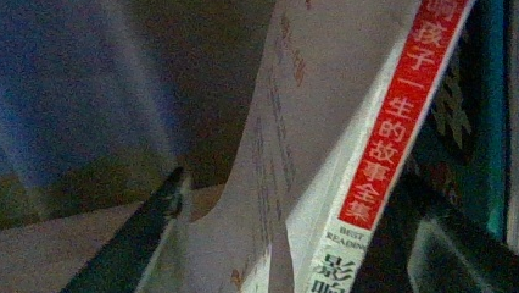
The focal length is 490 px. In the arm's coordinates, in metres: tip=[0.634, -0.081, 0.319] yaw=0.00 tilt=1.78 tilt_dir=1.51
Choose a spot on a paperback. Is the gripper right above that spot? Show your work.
Paperback: at (345, 127)
Spot straight below the gripper: (289, 187)
Gap right in the image ~ 0.012 m
Gap up in the image ~ -0.017 m, after correcting for the viewing angle (in raw pixels, the point is above the landing spot)
Image right, in the arm's axes = (cos(yaw), sin(yaw)) = (cos(0.00), sin(0.00)) = (1.000, 0.000)
Image up, in the arm's axes = (-sin(yaw), cos(yaw)) = (0.000, 1.000)
Move = gap right * image right + gap up * image up = 0.012 * (1.000, 0.000) + (-0.017) * (0.000, 1.000) = (0.012, -0.017) m
New position = tip + move = (0.634, -0.081) + (0.012, -0.017) = (0.646, -0.098) m
Length of the move = sqrt(0.012**2 + (-0.017)**2) = 0.021 m
Lined up (within 0.02 m)? 0.021 >= 0.02, so no
